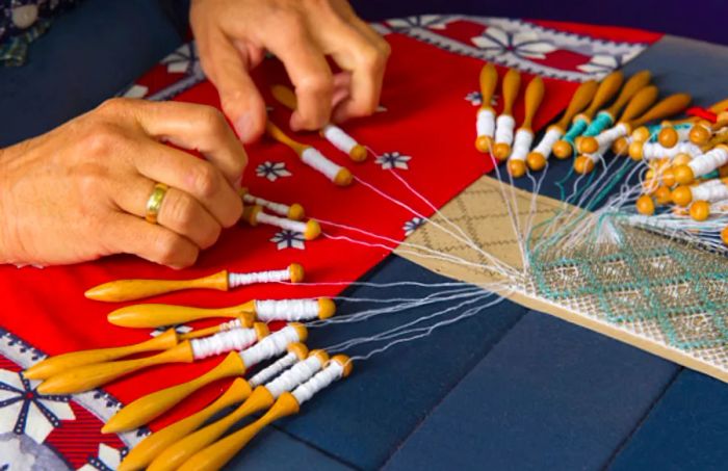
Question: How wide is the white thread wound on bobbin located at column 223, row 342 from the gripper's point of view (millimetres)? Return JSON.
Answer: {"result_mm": 10}

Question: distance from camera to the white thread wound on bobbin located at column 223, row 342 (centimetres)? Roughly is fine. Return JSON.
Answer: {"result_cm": 63}

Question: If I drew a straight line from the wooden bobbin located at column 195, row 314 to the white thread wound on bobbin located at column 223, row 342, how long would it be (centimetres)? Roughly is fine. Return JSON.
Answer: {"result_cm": 3}

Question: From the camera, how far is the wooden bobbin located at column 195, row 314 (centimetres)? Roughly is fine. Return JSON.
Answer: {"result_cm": 65}

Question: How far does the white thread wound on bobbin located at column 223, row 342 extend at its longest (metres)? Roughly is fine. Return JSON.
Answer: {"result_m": 0.03}

